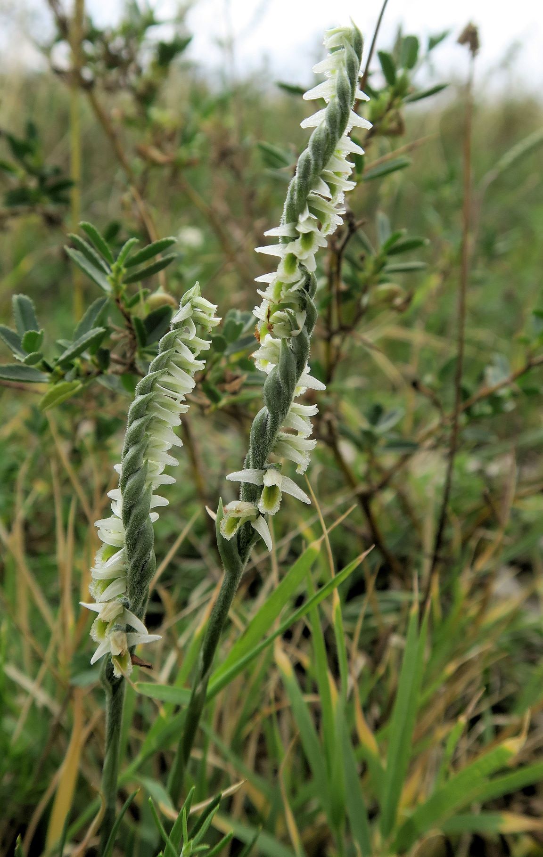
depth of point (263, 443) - 12.0 cm
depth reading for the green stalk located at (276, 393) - 11.5 cm
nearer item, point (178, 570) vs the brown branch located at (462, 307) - the brown branch located at (462, 307)
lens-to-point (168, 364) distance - 11.6 cm
